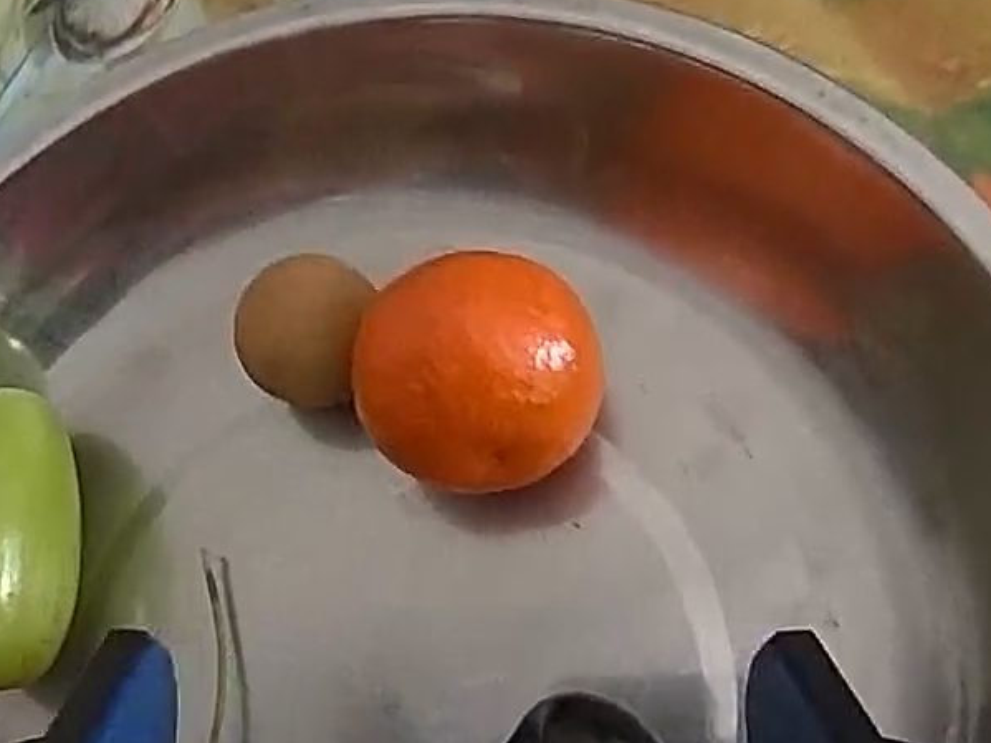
How do I get the steel bowl at x=857, y=431 to the location of the orange at x=472, y=363? Answer in camera directions: left/right, up/down, forward/back. (in centimetres) Roughly is fine.
left by 6, up by 1, back by 1
Can you confirm whether the orange at x=472, y=363 is narrower than 8.4 cm? Return a boolean.
true
